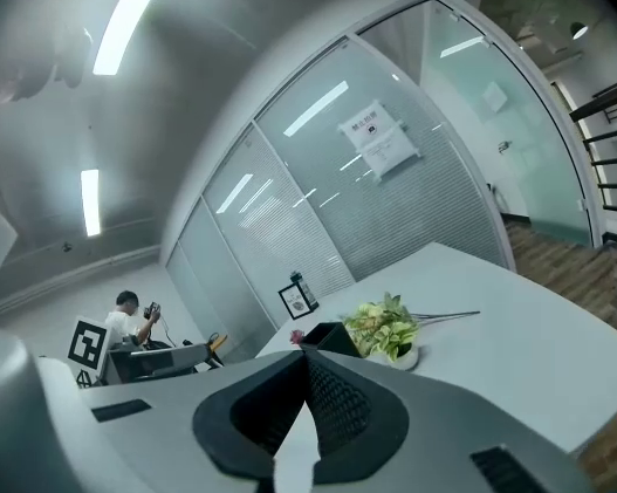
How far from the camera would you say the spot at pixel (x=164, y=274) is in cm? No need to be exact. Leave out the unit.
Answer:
305
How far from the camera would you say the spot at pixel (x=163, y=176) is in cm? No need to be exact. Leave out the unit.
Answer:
228
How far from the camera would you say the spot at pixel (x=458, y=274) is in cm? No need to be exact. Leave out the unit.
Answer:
45
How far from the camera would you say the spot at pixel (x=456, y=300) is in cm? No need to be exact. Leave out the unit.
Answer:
36
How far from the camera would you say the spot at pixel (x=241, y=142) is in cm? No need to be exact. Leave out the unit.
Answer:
157
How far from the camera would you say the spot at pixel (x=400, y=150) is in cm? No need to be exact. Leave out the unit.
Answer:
103
